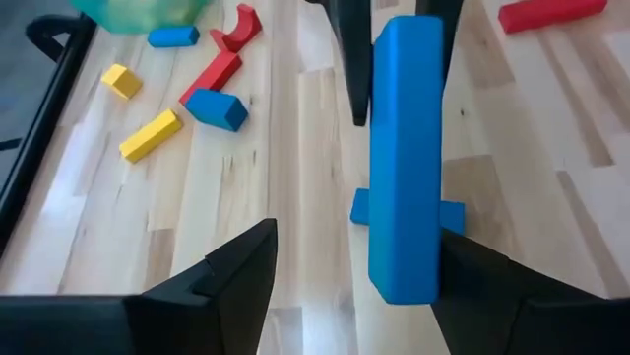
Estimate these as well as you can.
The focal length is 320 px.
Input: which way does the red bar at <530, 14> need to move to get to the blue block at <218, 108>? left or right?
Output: left
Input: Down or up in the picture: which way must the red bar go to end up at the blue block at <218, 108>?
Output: down
